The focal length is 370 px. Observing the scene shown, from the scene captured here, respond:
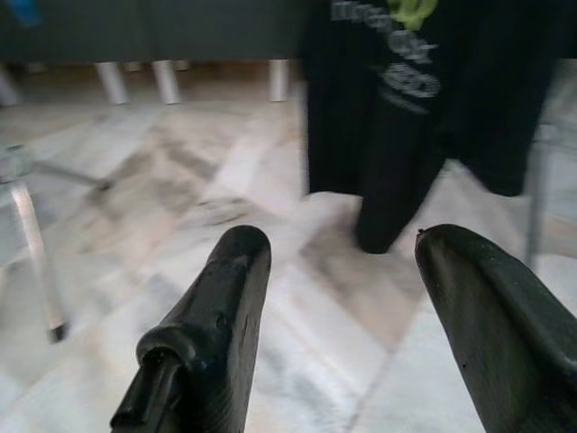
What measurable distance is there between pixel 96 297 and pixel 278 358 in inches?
17.93

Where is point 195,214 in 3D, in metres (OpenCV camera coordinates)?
(-0.262, -0.001, 1.013)

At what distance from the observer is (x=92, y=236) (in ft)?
3.140

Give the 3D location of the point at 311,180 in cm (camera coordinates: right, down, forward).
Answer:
(5.2, -7.8, 83.5)

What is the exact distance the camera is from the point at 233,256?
7.8 cm

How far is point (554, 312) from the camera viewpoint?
6.0 centimetres

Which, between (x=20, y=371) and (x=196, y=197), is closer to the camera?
(x=20, y=371)

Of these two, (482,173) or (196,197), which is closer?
(482,173)

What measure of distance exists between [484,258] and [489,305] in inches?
0.40

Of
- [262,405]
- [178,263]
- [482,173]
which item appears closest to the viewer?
[482,173]

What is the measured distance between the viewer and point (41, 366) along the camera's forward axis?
2.506ft

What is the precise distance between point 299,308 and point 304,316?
2.0cm

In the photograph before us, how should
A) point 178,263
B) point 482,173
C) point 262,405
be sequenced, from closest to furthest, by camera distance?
point 482,173 < point 262,405 < point 178,263

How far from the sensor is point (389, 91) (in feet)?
1.806

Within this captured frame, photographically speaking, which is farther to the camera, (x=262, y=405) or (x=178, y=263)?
(x=178, y=263)

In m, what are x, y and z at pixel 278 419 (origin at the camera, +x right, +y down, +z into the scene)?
(-0.021, 0.393, 0.696)

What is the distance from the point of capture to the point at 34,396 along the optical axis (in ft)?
2.403

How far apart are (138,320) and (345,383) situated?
0.477 meters

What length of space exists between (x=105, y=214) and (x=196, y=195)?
0.835 feet

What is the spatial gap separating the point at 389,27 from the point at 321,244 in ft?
1.849

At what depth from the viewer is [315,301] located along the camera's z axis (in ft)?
2.791

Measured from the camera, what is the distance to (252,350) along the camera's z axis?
0.079m

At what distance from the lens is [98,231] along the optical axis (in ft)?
3.176
